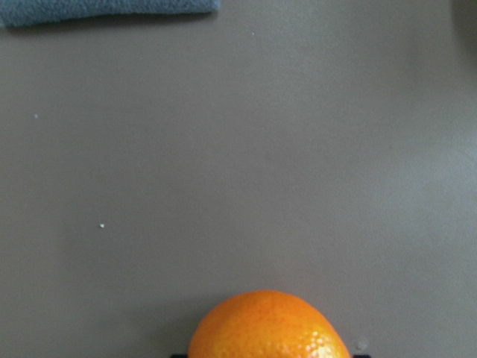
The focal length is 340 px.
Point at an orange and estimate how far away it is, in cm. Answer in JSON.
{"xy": [258, 324], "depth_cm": 13.1}
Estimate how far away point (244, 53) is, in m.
0.191
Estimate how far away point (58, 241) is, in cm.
17.7
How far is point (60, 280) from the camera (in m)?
0.175
